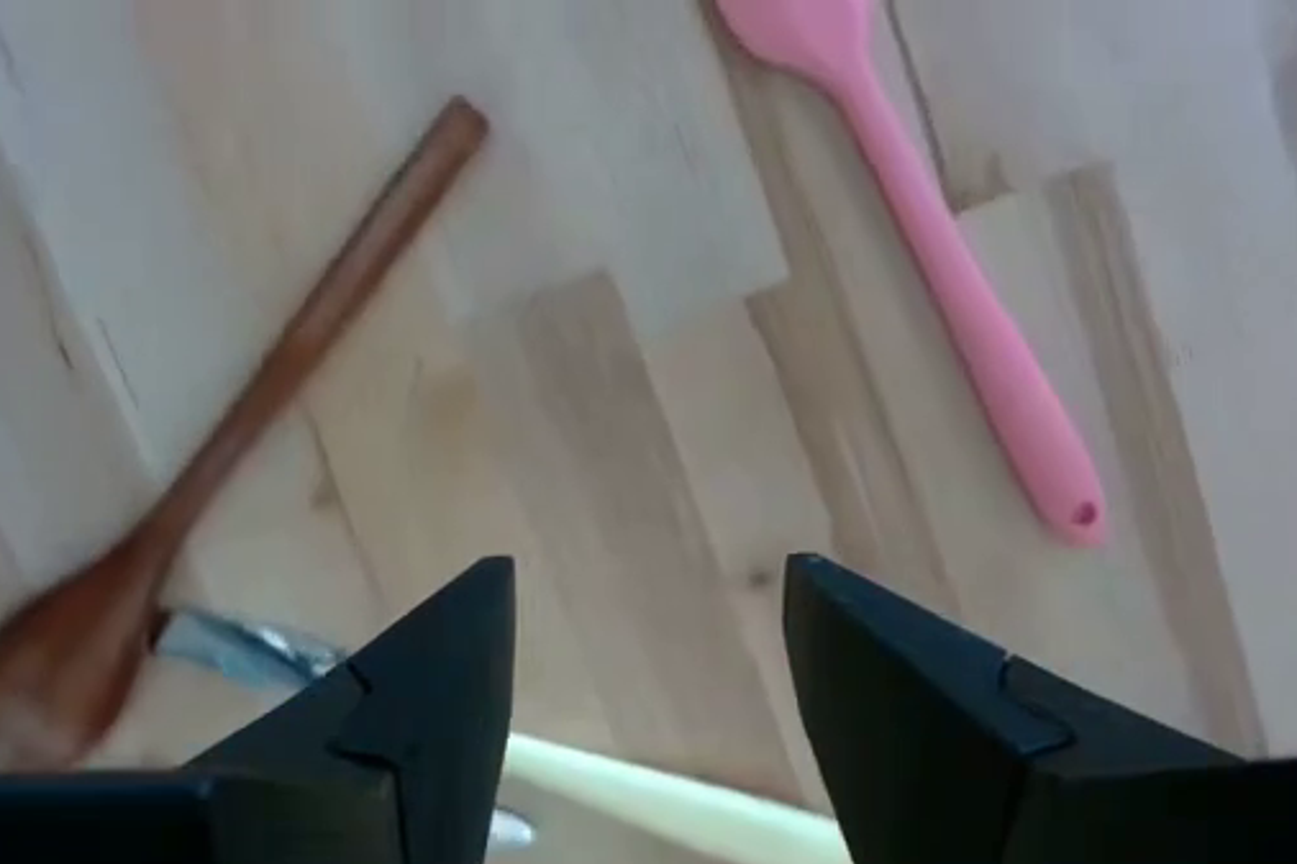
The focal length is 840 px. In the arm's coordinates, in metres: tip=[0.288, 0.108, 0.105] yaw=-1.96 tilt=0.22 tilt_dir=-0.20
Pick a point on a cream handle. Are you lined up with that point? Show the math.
Cream handle: pixel (657, 801)
Spot straight below the gripper: (646, 466)
Offset right in the picture ≈ 0.004 m
Offset up in the picture ≈ -0.091 m
Picture right, in the arm's axes = (cos(yaw), sin(yaw)) = (cos(-1.96), sin(-1.96)) = (-0.379, -0.925)
Picture up, in the arm's axes = (-sin(yaw), cos(yaw)) = (0.925, -0.379)
Move = offset right × picture right + offset up × picture up = 0.004 × (-0.379, -0.925) + (-0.091) × (0.925, -0.379) = (-0.086, 0.031) m
Target = tip + move = (0.288, 0.108) + (-0.086, 0.031) = (0.202, 0.139) m
Length of the move = √((-0.086)² + 0.031²) = 0.091 m
Lined up (within 0.02 m)? 0.091 ≥ 0.02, so no
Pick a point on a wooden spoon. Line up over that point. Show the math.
Wooden spoon: pixel (211, 449)
Spot straight below the gripper: (646, 466)
Offset right in the picture ≈ -0.115 m
Offset up in the picture ≈ 0.004 m
Picture right, in the arm's axes = (cos(yaw), sin(yaw)) = (cos(-1.96), sin(-1.96)) = (-0.379, -0.925)
Picture up, in the arm's axes = (-sin(yaw), cos(yaw)) = (0.925, -0.379)
Move = offset right × picture right + offset up × picture up = -0.115 × (-0.379, -0.925) + 0.004 × (0.925, -0.379) = (0.047, 0.105) m
Target = tip + move = (0.288, 0.108) + (0.047, 0.105) = (0.335, 0.213) m
Length of the move = √(0.047² + 0.105²) = 0.115 m
Lined up before the move (within 0.02 m)? 0.115 ≥ 0.02, so no
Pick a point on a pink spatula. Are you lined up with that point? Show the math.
Pink spatula: pixel (903, 206)
Spot straight below the gripper: (646, 466)
Offset right in the picture ≈ 0.064 m
Offset up in the picture ≈ 0.067 m
Picture right, in the arm's axes = (cos(yaw), sin(yaw)) = (cos(-1.96), sin(-1.96)) = (-0.379, -0.925)
Picture up, in the arm's axes = (-sin(yaw), cos(yaw)) = (0.925, -0.379)
Move = offset right × picture right + offset up × picture up = 0.064 × (-0.379, -0.925) + 0.067 × (0.925, -0.379) = (0.038, -0.085) m
Target = tip + move = (0.288, 0.108) + (0.038, -0.085) = (0.326, 0.023) m
Length of the move = √(0.038² + (-0.085)²) = 0.093 m
Lined up (within 0.02 m)? 0.093 ≥ 0.02, so no
